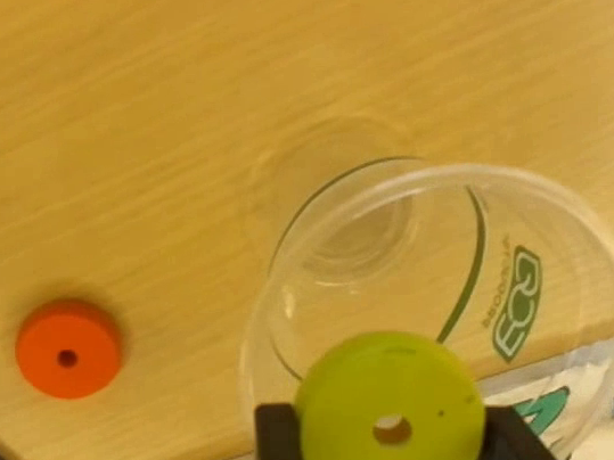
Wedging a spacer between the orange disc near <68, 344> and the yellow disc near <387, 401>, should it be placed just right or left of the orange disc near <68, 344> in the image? Right
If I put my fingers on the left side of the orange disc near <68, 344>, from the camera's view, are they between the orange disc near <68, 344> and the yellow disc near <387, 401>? No
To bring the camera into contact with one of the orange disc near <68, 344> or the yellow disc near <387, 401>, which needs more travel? The orange disc
